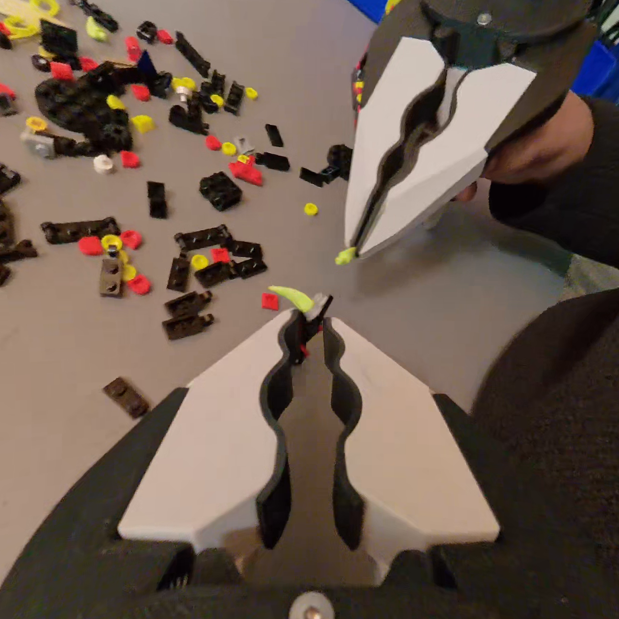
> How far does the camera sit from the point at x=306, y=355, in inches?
It's roughly 7.7 inches from the lens.
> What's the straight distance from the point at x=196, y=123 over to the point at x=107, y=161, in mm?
Roughly 61 millimeters in a straight line.
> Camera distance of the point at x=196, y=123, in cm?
The camera is 23.6 centimeters from the point at x=196, y=123.
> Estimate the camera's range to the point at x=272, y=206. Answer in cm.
I'd say 23.8 centimeters.
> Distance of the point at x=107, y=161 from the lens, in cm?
Depth: 19.7 centimeters.
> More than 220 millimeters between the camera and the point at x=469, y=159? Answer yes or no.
No
